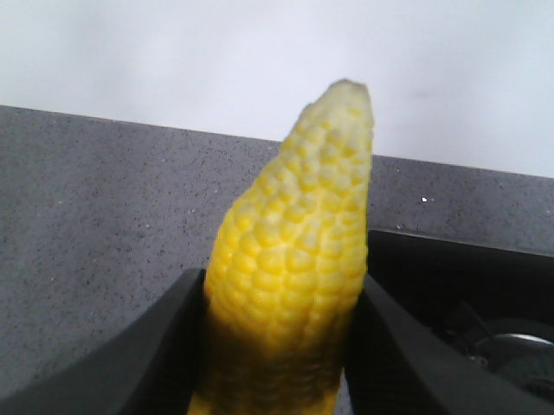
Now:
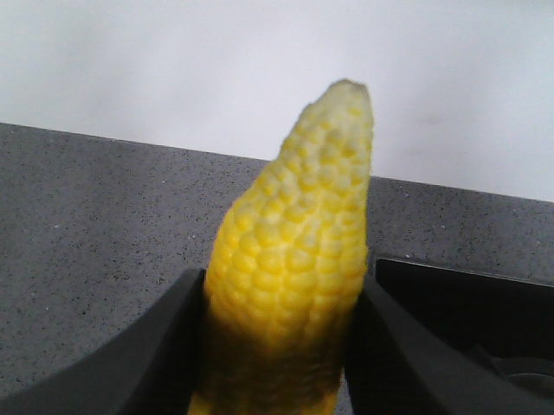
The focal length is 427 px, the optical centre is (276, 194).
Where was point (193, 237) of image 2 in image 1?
[192, 211]
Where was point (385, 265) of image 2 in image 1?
[376, 236]
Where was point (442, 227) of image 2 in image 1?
[432, 200]
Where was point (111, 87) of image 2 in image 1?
[111, 68]
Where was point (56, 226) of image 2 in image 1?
[60, 203]
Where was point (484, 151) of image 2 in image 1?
[471, 126]
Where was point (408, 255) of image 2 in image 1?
[398, 226]
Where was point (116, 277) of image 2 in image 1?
[118, 249]
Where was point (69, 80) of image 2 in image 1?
[71, 61]
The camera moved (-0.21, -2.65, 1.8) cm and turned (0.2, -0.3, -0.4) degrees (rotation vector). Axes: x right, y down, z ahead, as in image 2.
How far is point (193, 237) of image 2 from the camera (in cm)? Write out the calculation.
Same point in image 1: (192, 211)
Lens distortion: small
Without the rotation = (192, 211) rotated by (-0.2, 0.3, 0.4) degrees = (194, 212)
Disparity in y = 212 - 237 = -25 px
Pixels from centre = 212 - 194 = 18 px
Depth = (focal length * move down - pixels from centre * move ahead) / disparity = (427 * (-2.65) - 18 * 1.8) / (-25) = (-1131.55 - 32.4) / (-25) = -1163.95 / (-25) = 46.6 cm
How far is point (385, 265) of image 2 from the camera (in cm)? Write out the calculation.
Same point in image 1: (376, 236)
Lens distortion: small
Without the rotation = (376, 236) rotated by (-0.2, 0.3, 0.4) degrees = (378, 238)
Disparity in y = 238 - 265 = -27 px
Pixels from centre = 238 - 194 = 44 px
Depth = (focal length * move down - pixels from centre * move ahead) / disparity = (427 * (-2.65) - 44 * 1.8) / (-27) = (-1131.55 - 79.2) / (-27) = -1210.75 / (-27) = 44.8 cm
